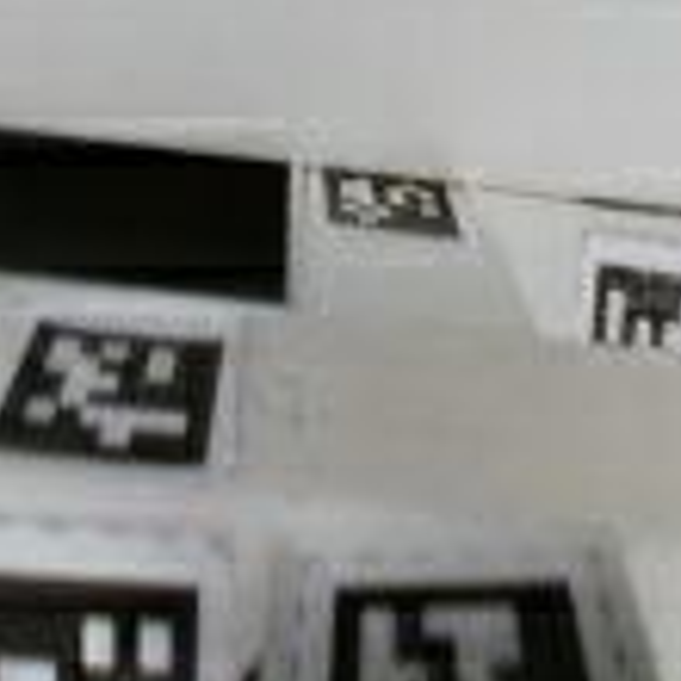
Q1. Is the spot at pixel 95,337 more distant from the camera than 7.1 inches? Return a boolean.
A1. false

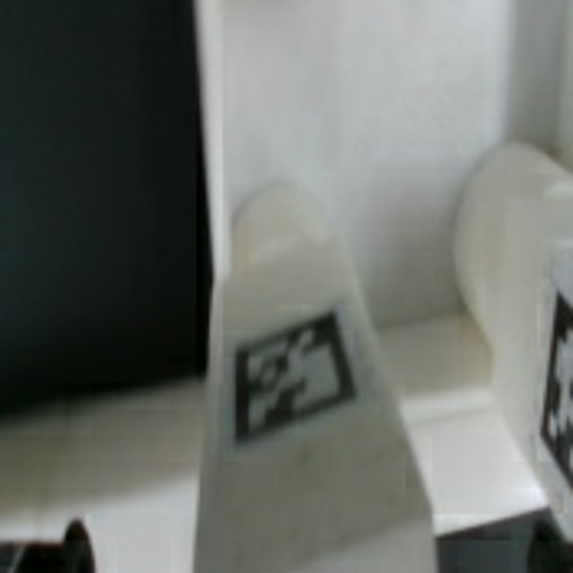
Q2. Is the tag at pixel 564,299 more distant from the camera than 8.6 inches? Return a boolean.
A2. false

